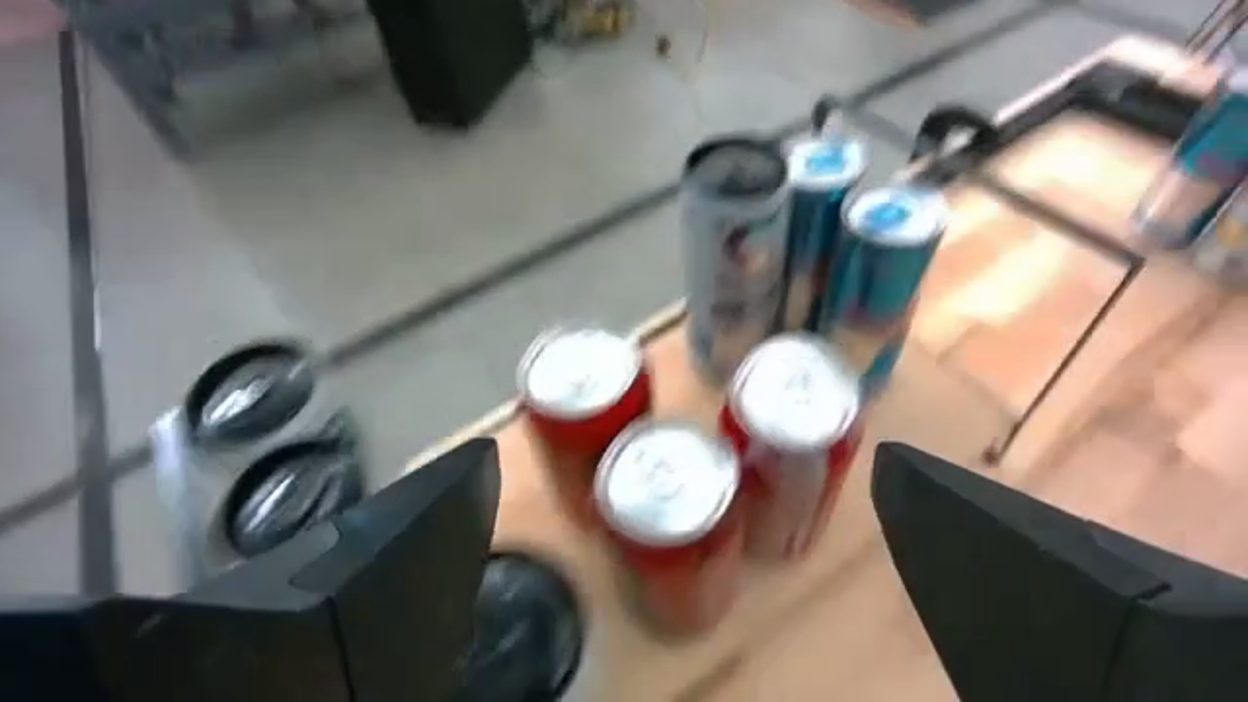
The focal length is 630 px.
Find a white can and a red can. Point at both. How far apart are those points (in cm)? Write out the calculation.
White can: at (734, 186), depth ≈ 31.3 cm
Red can: at (790, 426), depth ≈ 25.8 cm
Gap across the image ≈ 11.4 cm
Depth gap = 31.3 - 25.8 = 5.5 cm
Distance = √(gap across the image² + depth gap²) = √(11.4² + 5.5²) = 12.7 cm
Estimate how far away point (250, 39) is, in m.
2.365
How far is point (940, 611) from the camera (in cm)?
8.7
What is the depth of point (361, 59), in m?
2.716
